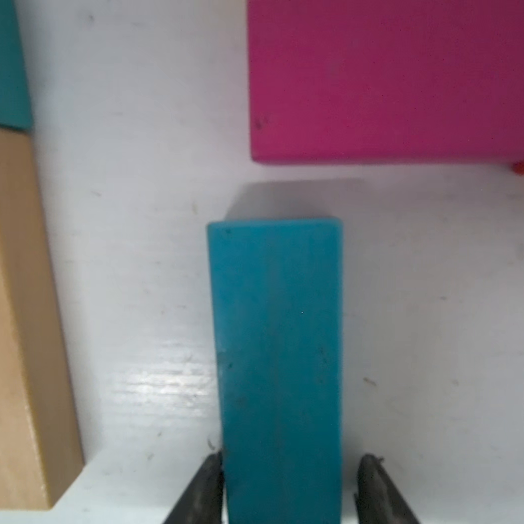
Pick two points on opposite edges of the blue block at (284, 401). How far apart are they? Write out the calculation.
Real size ~ 2.8 cm
Opposite edges: (220, 401), (340, 401)
Size in pixels = 340 - 220 = 120 px
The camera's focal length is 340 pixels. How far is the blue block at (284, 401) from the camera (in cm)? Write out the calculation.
Depth = focal length * real size / size in pixels = 340 * 2.8 / 120 = 7.9 cm
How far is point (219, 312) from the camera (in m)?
0.075
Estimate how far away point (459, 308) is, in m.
0.087
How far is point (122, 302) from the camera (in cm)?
8.9
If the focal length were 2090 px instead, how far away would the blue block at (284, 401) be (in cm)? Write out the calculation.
Depth = focal length * real size / size in pixels = 2090 * 2.8 / 120 = 48.8 cm
